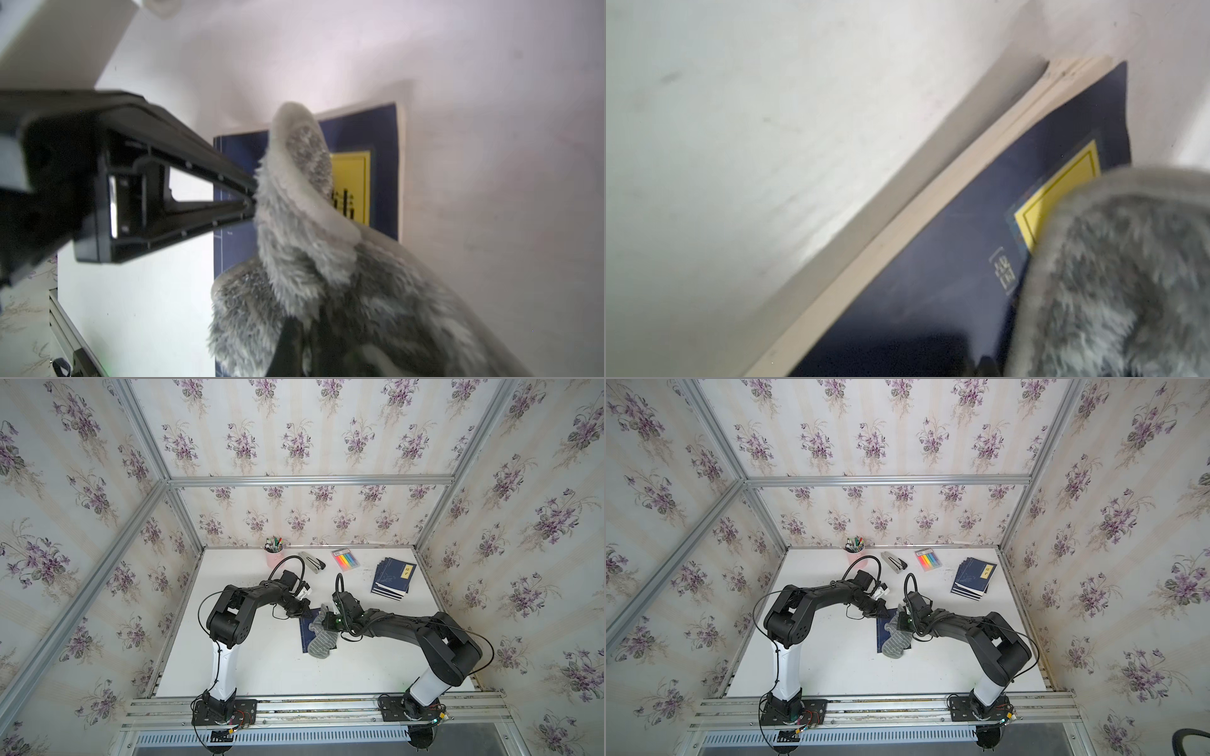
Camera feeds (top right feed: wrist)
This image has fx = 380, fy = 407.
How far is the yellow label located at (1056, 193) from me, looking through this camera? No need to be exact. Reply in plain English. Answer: It's 11 centimeters away.
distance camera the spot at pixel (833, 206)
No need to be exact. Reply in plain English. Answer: Its depth is about 7 centimeters.
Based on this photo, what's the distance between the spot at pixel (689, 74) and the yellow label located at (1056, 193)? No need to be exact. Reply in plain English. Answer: 9 centimeters
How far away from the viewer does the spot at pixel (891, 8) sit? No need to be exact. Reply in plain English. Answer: I'd estimate 7 centimeters.
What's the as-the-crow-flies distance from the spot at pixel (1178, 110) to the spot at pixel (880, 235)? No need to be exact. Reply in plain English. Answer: 17 centimeters
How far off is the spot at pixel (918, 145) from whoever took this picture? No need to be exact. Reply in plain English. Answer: Its depth is about 8 centimeters.
